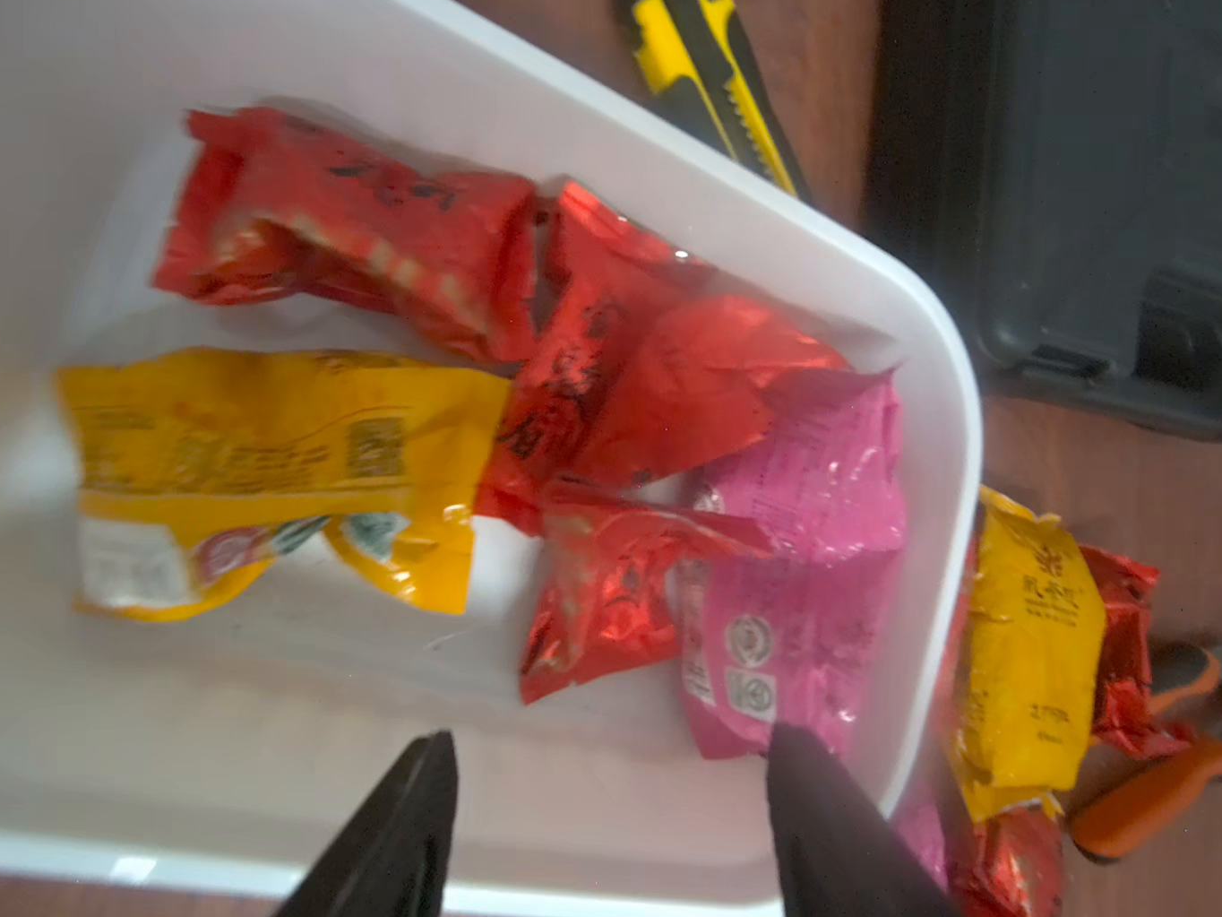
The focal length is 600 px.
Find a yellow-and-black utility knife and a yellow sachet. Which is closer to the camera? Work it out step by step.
Yellow-and-black utility knife: at (701, 60), depth ≈ 20.0 cm
Yellow sachet: at (273, 453), depth ≈ 13.1 cm
Comparison: 13.1 < 20.0
Closer to the camera: yellow sachet
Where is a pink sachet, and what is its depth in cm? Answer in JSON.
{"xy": [794, 602], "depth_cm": 17.2}
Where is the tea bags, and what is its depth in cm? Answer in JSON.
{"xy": [349, 218], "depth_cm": 13.3}
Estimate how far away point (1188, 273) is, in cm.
21.0
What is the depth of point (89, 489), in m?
0.13
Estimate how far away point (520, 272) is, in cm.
15.0
